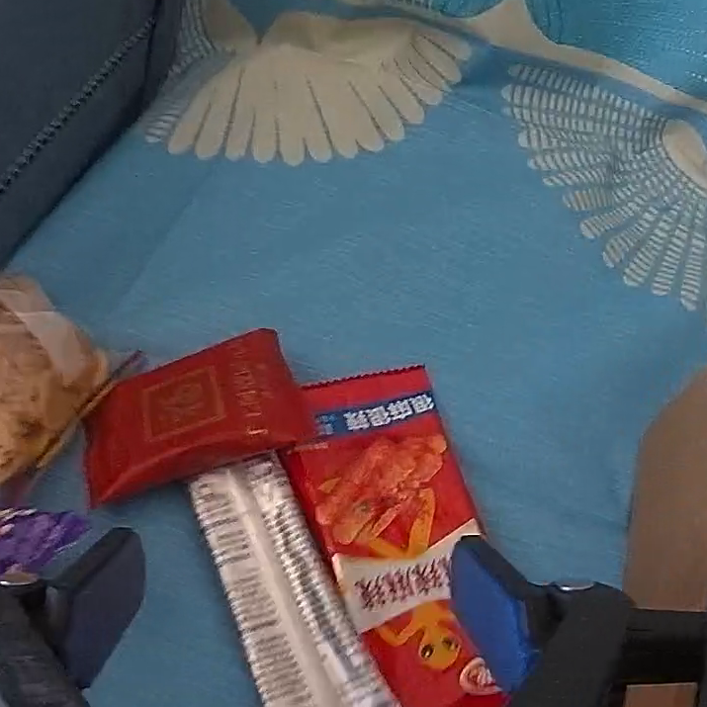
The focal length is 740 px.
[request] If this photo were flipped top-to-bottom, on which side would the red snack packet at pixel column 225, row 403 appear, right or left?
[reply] left
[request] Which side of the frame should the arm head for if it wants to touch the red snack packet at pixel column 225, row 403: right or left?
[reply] left
